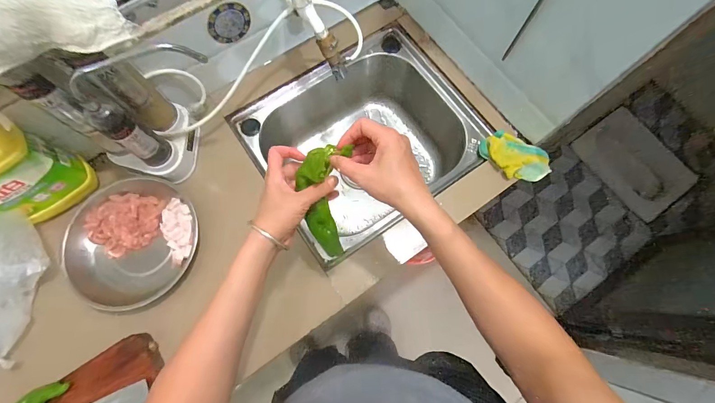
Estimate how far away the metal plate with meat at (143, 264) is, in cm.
58.2
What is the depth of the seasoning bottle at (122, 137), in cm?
50.8
